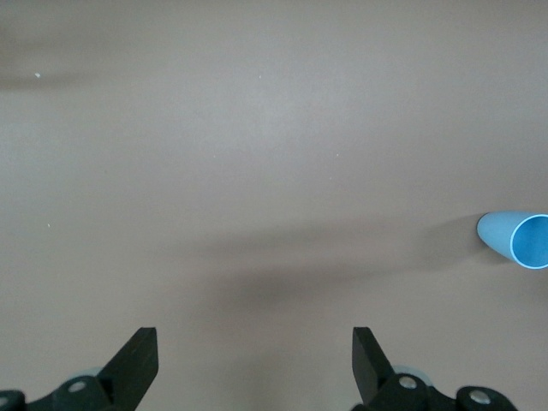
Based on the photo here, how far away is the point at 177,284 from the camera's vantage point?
0.58 m

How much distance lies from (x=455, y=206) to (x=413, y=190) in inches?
3.09

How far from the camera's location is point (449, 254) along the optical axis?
1.878 ft

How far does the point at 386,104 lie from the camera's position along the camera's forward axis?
52.8cm

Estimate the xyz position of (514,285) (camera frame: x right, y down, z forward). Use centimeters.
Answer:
(42.0, 13.5, 58.1)

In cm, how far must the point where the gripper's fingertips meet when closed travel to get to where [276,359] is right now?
49.3

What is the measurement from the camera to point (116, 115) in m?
0.53

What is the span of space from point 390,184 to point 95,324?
578mm

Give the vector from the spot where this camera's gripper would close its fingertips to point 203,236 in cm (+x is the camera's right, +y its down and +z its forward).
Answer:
(-11.5, -1.5, 40.5)

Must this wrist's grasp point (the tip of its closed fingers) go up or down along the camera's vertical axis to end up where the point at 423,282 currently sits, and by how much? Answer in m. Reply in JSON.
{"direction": "down", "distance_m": 0.066}

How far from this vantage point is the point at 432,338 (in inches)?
23.57

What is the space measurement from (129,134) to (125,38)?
0.15m

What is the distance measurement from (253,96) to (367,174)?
0.736 feet

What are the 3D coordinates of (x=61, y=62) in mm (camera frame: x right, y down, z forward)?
(-341, -232, 520)

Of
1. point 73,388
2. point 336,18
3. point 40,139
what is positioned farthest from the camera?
point 40,139

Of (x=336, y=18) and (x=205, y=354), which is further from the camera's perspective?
(x=205, y=354)

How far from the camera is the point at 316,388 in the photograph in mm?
618

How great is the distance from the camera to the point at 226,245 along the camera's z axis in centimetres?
57.2

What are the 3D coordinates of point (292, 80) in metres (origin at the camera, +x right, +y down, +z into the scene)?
(0.025, -0.203, 0.523)

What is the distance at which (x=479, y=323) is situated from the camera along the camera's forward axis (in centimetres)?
59.3

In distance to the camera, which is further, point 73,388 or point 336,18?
point 336,18

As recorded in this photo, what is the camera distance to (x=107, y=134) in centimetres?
54.0

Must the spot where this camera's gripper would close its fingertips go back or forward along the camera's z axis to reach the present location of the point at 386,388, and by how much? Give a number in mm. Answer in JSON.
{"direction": "back", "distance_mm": 61}

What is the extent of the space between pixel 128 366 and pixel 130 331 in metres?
0.55

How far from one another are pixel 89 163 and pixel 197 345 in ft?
1.21

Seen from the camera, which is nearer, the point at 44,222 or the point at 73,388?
the point at 73,388

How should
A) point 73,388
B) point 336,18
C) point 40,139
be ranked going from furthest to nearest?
point 40,139 > point 336,18 > point 73,388
